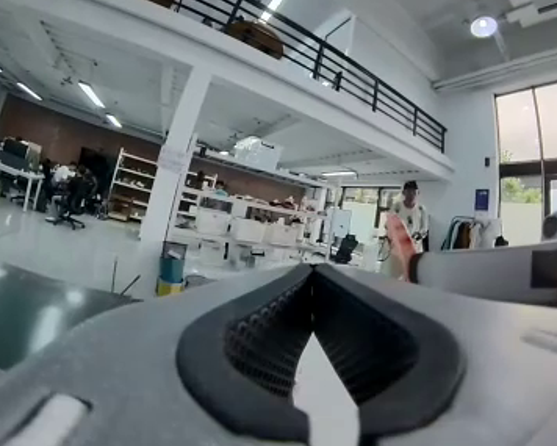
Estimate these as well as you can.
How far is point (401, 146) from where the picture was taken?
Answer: Somewhere near 356.5 cm.
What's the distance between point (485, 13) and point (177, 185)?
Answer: About 680.5 cm, straight-line.
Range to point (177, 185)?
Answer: Roughly 226.8 cm from the viewpoint.
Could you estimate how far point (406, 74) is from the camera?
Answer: 393.9 cm or so.
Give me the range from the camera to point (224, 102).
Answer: Somewhere near 353.8 cm.
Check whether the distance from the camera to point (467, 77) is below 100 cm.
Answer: no
